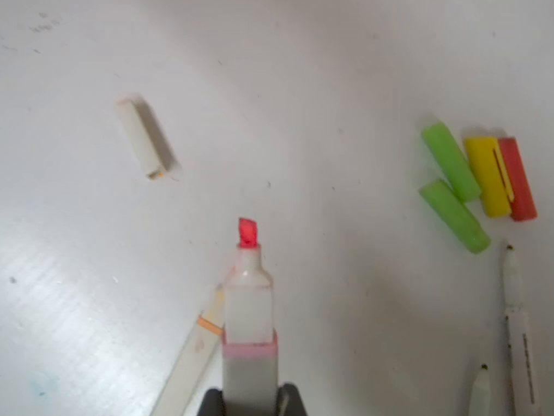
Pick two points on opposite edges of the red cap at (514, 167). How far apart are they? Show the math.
Real size ≈ 4.1 cm
Edge pixels: (509, 137), (525, 220)
Size in the image = √((525 − 509)² + (220 − 137)²) = 85 px
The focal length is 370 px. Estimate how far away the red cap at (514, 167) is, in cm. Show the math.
Distance from the camera = focal length × real size / size in the image = 370 × 4.1 / 85 = 17.8 cm
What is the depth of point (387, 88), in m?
0.202
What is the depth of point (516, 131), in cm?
20.3
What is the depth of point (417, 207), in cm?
19.6
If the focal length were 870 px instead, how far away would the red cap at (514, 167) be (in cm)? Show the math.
Distance from the camera = focal length × real size / size in the image = 870 × 4.1 / 85 = 42.0 cm
